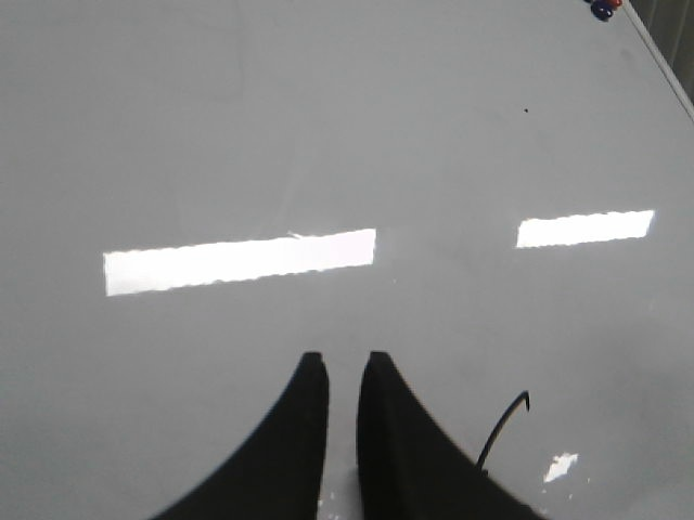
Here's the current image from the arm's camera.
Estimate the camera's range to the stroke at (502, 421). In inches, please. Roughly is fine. 13 inches.
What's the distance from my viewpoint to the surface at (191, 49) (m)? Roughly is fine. 0.35 meters.
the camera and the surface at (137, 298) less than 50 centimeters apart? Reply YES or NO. YES.
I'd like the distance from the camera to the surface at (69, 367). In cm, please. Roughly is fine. 25 centimeters.
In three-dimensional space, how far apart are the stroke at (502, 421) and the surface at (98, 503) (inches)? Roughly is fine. 9 inches.
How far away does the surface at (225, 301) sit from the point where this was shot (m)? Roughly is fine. 0.29 meters.
